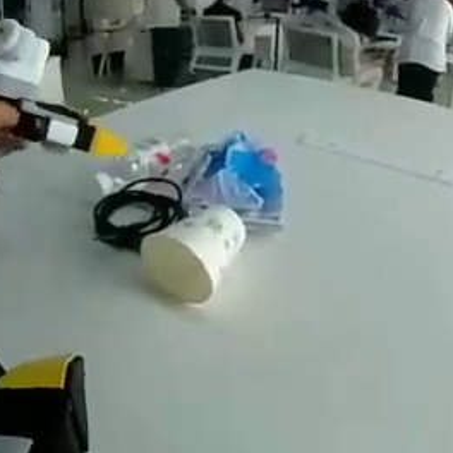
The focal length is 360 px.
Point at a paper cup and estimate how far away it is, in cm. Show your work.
Position in the image: (186, 258)
Edges: (163, 230), (224, 266)
Size in pixels = sqrt((224 - 163)^2 + (266 - 230)^2) = 71 px
True size ≈ 5.9 cm
Distance = focal length * true size / size in pixels = 360 * 5.9 / 71 = 29.9 cm
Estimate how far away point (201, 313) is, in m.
0.304
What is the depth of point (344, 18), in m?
2.097
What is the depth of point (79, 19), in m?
4.833
